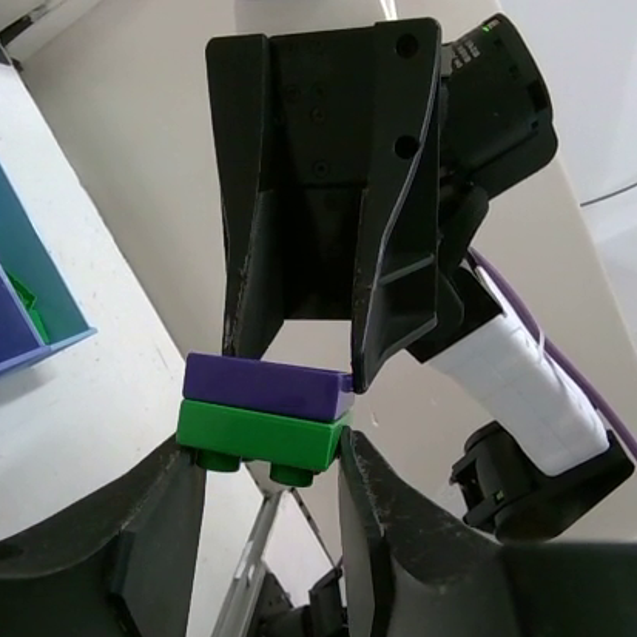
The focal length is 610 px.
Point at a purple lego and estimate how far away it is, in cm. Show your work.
Location: (295, 392)
Edges: (265, 412), (272, 363)
Size in the image = sqrt((272 - 265)^2 + (412 - 363)^2) = 49 px
Real size: about 1.0 cm
Depth = focal length * real size / size in the image = 610 * 1.0 / 49 = 12.4 cm
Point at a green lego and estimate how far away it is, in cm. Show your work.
Location: (227, 435)
Edges: (176, 436), (335, 452)
Size in the image = sqrt((335 - 176)^2 + (452 - 436)^2) = 160 px
Real size: about 3.3 cm
Depth = focal length * real size / size in the image = 610 * 3.3 / 160 = 12.6 cm
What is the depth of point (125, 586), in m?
0.079
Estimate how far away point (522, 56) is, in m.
0.256
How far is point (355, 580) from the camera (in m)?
0.103
